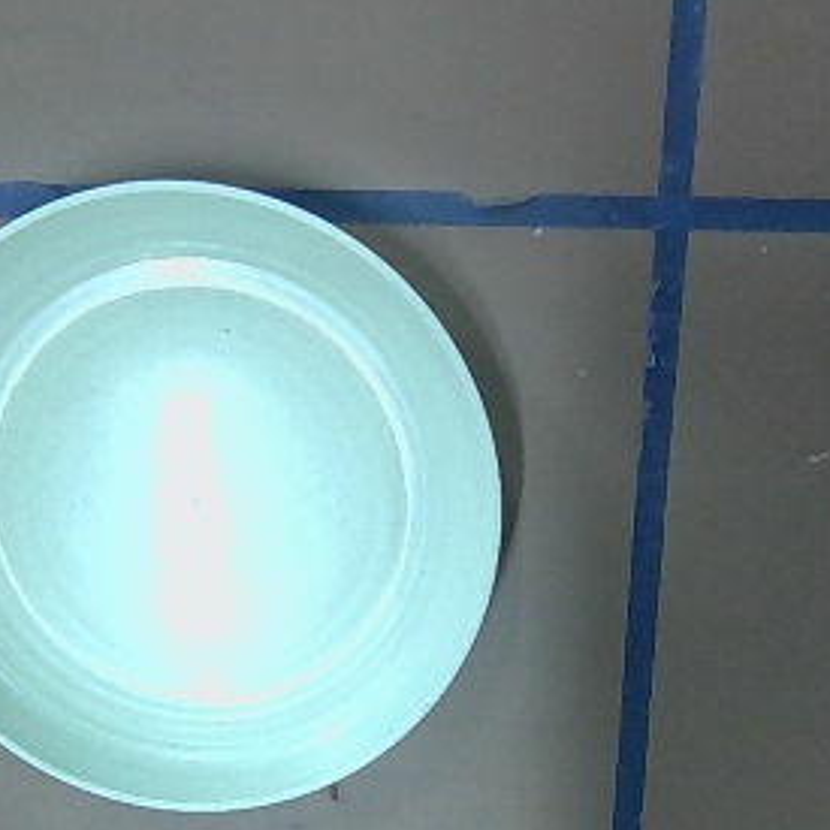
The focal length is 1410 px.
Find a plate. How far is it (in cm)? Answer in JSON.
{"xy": [185, 499], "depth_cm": 45.4}
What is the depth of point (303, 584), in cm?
45.9
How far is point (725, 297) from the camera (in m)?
0.43
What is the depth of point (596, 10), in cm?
41.2
